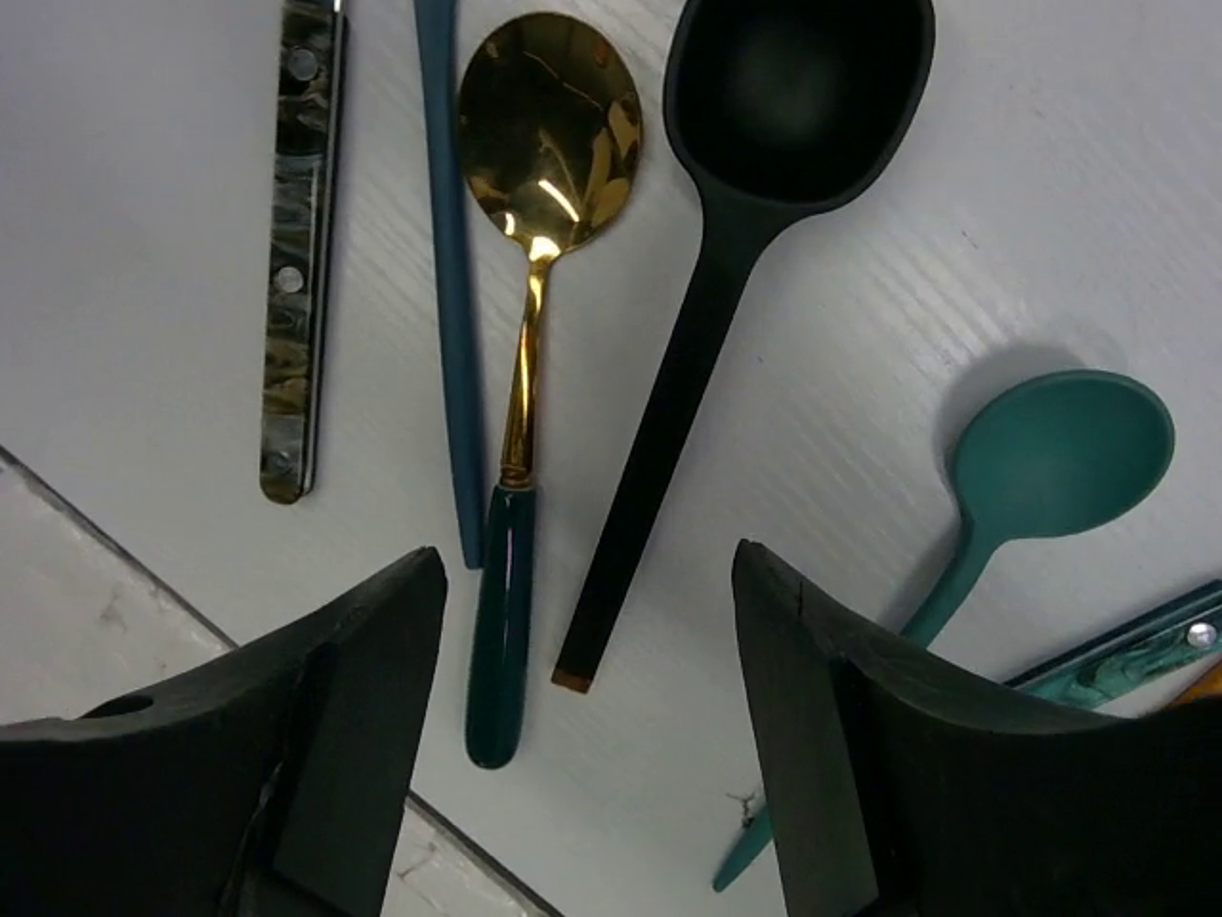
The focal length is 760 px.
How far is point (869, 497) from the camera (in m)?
0.183
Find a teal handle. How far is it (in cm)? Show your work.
Pixel: (503, 612)
Edge pixels: (476, 626), (528, 629)
Size in the image = sqrt((528 - 476)**2 + (629 - 626)**2) = 52 px
Actual size ~ 1.3 cm
Depth = focal length * actual size / size in the image = 760 * 1.3 / 52 = 19.0 cm
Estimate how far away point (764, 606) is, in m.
0.117
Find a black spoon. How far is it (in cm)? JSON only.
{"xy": [791, 94], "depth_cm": 14.2}
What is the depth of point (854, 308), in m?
0.169
